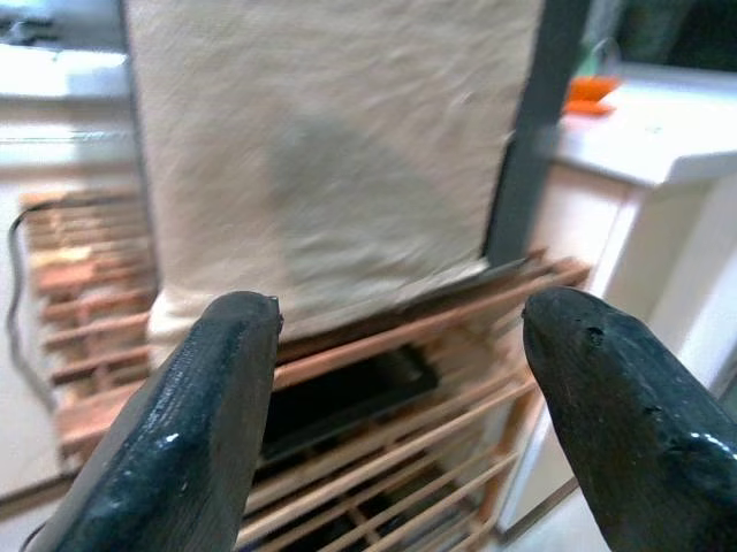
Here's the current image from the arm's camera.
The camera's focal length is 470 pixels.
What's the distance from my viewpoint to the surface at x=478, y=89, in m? It's about 0.388 m away.
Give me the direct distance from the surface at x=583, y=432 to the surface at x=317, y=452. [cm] ~51.2 cm
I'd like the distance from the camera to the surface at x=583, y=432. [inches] 3.1 in from the camera.
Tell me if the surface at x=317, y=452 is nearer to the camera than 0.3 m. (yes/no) No.
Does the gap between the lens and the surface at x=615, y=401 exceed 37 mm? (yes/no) Yes.
